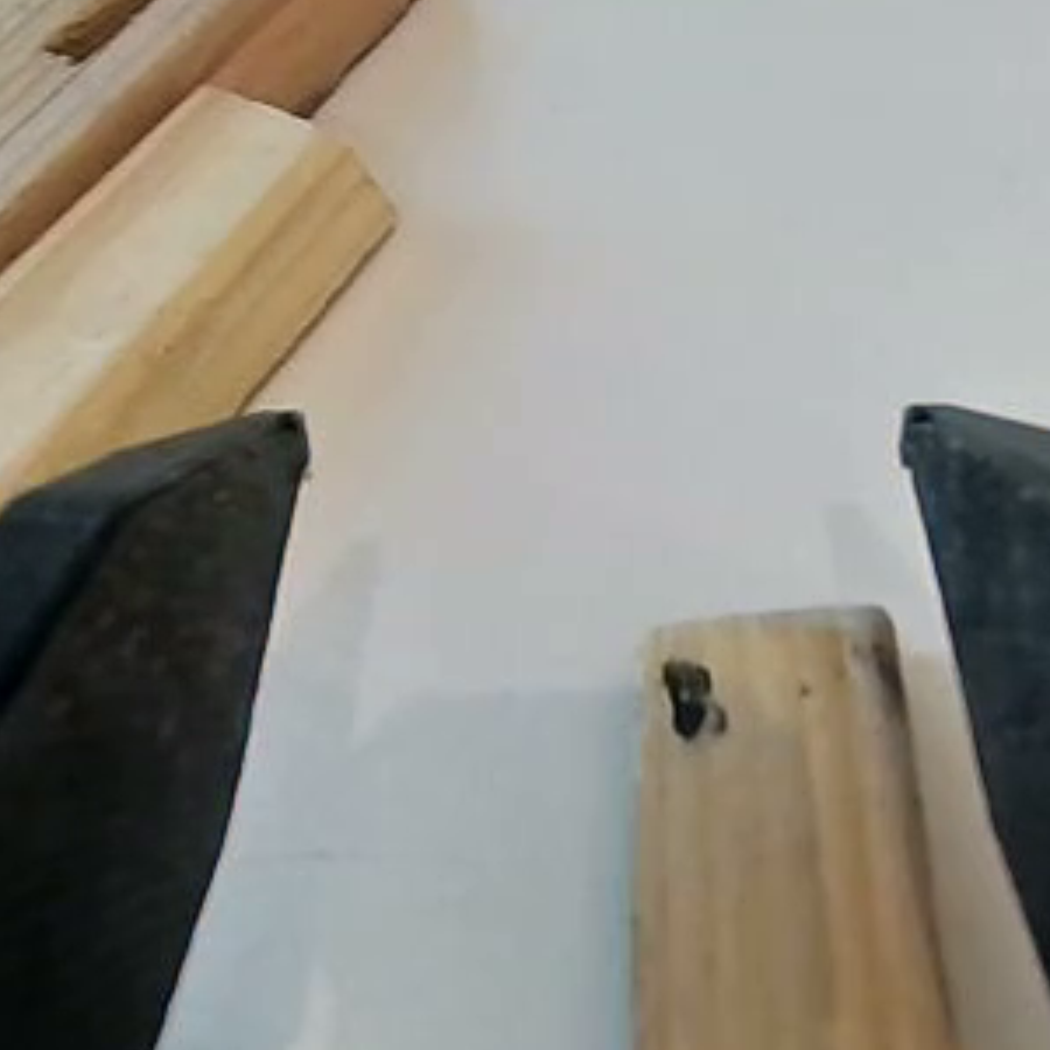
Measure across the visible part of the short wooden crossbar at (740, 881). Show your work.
Actual size ~ 2.5 cm
Edges: (635, 881), (929, 881)
Size in the image = 929 - 635 = 294 px
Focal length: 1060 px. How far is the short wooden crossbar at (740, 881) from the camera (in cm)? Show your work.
Distance = focal length * actual size / size in the image = 1060 * 2.5 / 294 = 9.0 cm
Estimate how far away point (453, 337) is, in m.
0.15
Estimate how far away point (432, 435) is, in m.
0.14
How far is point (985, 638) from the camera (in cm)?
8.5
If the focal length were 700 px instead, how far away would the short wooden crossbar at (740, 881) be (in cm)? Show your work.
Distance = focal length * actual size / size in the image = 700 * 2.5 / 294 = 6.0 cm
